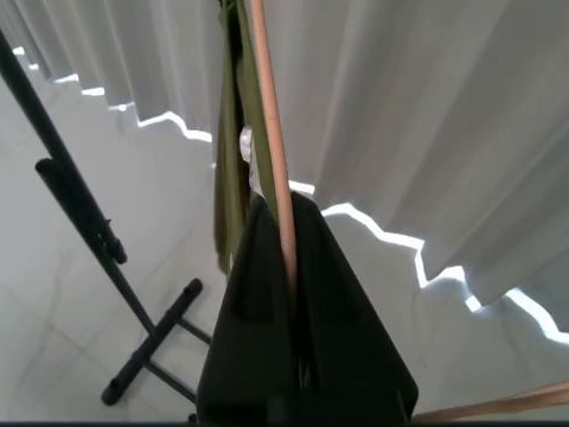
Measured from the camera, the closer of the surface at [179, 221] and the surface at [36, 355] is the surface at [36, 355].
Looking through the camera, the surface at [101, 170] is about 53.7 in away.
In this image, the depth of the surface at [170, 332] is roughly 42.6 in.
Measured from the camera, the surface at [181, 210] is 51.5 in away.
